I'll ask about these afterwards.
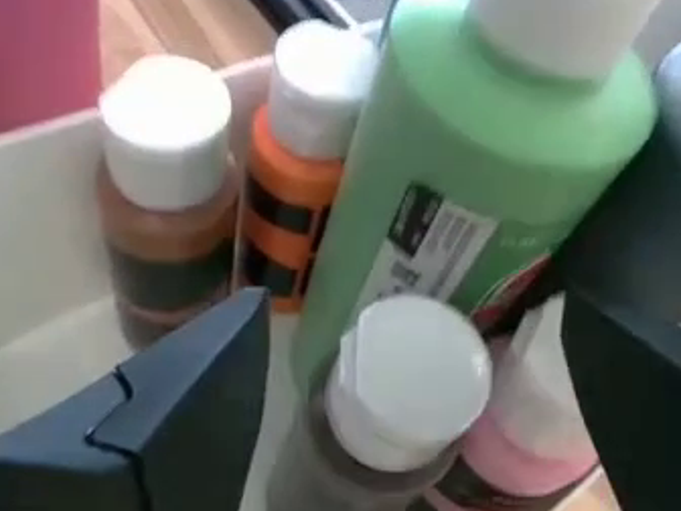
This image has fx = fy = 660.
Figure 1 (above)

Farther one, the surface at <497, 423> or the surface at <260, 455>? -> The surface at <260, 455>
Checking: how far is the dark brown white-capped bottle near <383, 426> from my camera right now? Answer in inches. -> 4.5 inches
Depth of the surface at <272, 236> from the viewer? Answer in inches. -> 7.3 inches
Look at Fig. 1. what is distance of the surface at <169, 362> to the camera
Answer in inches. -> 3.1 inches
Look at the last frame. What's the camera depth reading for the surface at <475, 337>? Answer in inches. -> 4.7 inches
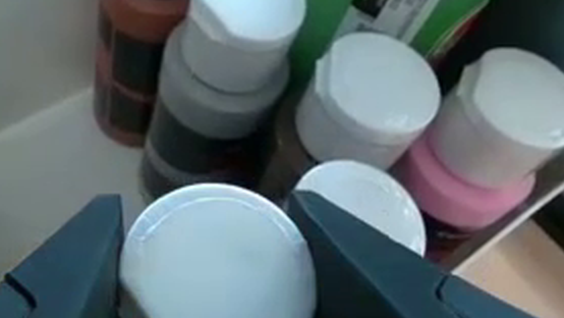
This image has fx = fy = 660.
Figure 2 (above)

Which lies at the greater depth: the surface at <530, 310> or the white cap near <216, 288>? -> The surface at <530, 310>
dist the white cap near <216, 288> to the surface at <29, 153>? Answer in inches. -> 6.3 inches
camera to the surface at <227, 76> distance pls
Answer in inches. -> 6.2 inches
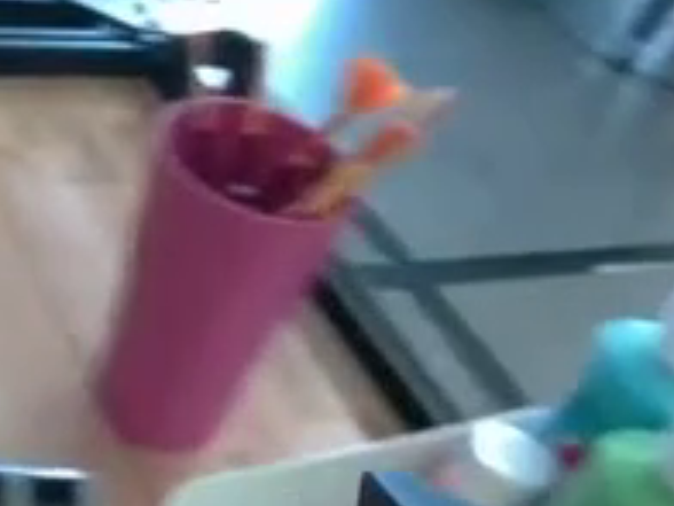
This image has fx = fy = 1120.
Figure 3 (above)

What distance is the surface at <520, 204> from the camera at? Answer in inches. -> 103.2 inches
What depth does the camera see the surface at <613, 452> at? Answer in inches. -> 13.2 inches
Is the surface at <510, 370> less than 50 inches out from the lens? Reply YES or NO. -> NO
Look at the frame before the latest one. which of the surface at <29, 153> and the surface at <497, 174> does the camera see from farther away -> The surface at <29, 153>
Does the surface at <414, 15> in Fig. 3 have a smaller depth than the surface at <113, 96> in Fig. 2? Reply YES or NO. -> NO
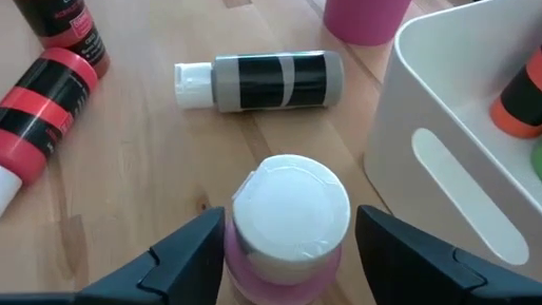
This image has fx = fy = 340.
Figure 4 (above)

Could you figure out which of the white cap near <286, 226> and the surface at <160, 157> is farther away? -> The surface at <160, 157>
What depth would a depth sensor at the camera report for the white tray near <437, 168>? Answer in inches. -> 5.5 inches
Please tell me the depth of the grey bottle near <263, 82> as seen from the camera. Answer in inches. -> 7.8 inches
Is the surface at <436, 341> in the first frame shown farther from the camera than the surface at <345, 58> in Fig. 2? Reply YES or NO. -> NO
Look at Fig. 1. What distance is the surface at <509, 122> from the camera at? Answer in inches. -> 4.0 inches
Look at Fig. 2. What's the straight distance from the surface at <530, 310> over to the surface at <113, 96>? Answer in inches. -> 6.4 inches
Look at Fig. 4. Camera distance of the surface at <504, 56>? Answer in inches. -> 7.9 inches
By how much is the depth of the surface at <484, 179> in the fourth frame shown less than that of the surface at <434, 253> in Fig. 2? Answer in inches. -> 3.3 inches
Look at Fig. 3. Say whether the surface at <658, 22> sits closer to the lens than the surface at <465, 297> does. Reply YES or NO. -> NO
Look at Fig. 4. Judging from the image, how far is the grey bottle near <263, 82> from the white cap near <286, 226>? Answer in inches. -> 5.0 inches
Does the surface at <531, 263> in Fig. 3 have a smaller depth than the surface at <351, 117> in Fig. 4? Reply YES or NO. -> NO
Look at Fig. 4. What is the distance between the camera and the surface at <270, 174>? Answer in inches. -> 3.6 inches
